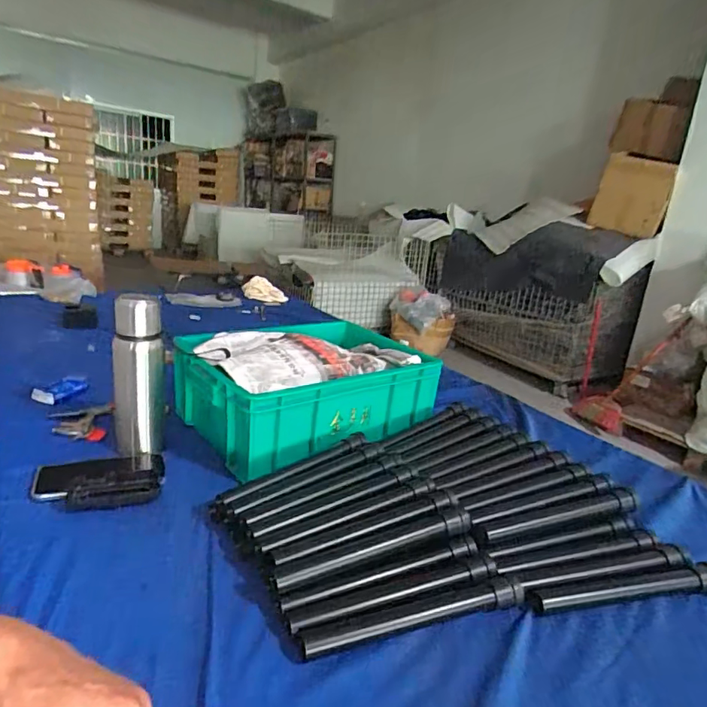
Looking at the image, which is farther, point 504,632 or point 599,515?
point 599,515

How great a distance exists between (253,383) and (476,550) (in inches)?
14.69

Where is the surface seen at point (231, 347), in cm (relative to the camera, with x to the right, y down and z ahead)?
(-21.9, -1.1, 87.8)

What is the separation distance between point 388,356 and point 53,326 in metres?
0.898

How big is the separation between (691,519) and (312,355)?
62.8 centimetres

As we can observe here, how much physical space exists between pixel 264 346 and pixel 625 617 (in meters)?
0.623

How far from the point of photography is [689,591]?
57.2 centimetres

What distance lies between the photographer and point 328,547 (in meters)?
0.539

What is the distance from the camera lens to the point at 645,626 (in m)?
0.524

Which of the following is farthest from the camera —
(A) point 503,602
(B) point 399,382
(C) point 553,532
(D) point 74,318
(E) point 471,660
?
(D) point 74,318

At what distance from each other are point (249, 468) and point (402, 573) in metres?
0.281

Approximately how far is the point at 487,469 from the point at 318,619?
13.87 inches

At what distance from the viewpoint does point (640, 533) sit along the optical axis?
63.9 centimetres

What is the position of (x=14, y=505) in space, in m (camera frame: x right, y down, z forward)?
(-0.416, 0.186, 0.600)

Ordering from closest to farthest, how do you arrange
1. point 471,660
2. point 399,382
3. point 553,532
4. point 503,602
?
point 471,660 < point 503,602 < point 553,532 < point 399,382

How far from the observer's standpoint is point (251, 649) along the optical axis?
0.466 meters

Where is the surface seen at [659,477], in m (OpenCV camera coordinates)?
(0.530, 0.215, 0.845)

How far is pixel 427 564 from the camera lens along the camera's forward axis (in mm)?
563

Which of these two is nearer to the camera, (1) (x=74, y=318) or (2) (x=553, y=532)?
(2) (x=553, y=532)

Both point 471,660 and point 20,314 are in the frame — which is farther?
point 20,314

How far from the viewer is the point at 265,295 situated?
180.4 cm

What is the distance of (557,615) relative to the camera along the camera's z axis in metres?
0.532

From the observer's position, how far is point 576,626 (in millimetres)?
515
